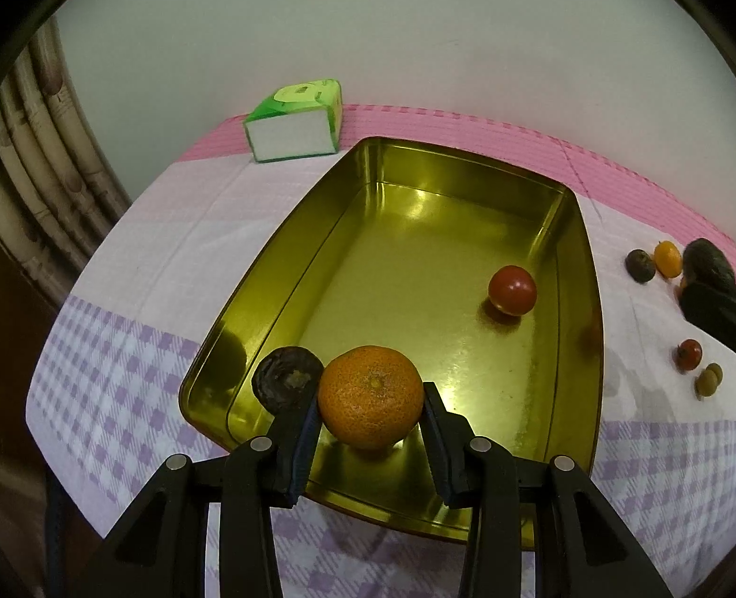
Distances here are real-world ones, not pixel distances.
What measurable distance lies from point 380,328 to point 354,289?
0.032m

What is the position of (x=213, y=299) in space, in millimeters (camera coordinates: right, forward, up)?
(-112, 189, 0)

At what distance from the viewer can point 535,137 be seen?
1.050 feet

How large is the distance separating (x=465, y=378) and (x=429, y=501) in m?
0.069

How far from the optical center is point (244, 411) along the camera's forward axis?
0.143m

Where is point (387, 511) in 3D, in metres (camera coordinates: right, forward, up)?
(0.009, 0.112, -0.102)

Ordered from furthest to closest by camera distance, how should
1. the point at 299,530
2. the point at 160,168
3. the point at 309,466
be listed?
the point at 160,168 > the point at 299,530 > the point at 309,466

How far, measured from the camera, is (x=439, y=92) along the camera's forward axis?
0.336 m

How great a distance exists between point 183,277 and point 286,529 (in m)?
0.198

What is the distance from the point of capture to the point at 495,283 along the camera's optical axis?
0.159m

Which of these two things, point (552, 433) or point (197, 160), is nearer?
point (552, 433)

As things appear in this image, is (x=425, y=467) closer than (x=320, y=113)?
Yes

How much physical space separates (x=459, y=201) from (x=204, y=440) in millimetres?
260

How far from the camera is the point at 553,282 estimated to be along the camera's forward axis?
0.183m

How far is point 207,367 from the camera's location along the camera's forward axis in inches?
4.67

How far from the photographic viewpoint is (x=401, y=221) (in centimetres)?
21.9

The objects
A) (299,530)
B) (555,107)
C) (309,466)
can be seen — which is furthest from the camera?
(555,107)

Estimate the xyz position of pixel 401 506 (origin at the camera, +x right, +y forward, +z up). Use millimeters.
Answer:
(16, 114, -100)

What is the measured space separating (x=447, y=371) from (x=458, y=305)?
0.147 ft

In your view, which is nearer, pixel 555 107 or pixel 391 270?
pixel 391 270

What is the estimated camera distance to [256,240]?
0.719 ft

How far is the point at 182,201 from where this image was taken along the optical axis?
271mm

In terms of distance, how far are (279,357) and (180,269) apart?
0.150 meters
